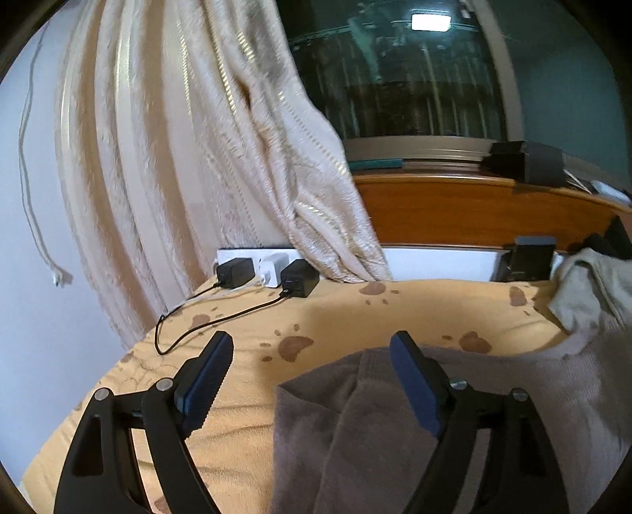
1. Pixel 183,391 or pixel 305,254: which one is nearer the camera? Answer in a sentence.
Pixel 183,391 is closest.
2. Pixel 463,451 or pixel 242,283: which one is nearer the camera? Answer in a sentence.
Pixel 463,451 is closest.
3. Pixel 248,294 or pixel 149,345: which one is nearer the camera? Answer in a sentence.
Pixel 149,345 is closest.
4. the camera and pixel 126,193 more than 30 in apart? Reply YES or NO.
NO
